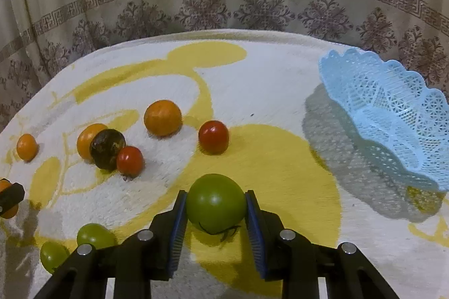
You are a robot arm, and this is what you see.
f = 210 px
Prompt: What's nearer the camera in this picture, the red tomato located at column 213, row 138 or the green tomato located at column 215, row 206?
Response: green tomato

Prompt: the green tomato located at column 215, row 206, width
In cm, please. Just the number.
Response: 3.2

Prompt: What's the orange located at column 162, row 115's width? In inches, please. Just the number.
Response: 1.6

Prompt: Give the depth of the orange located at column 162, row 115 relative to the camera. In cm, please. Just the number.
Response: 19.9

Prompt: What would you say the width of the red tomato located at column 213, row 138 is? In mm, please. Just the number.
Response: 27

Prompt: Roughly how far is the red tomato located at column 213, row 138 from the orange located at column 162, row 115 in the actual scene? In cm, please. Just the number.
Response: 5.9

